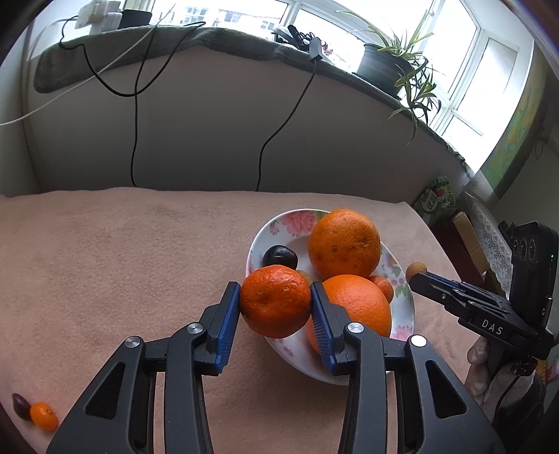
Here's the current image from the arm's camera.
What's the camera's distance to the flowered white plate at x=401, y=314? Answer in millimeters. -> The camera is 181 millimeters from the flowered white plate at x=401, y=314.
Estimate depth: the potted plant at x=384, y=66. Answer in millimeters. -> About 343 millimeters from the camera.
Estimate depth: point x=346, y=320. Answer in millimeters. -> It's 84 millimeters away.
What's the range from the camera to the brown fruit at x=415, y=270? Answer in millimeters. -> That's 171 millimeters.
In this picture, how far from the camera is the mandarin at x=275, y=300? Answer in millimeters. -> Around 101 millimeters.
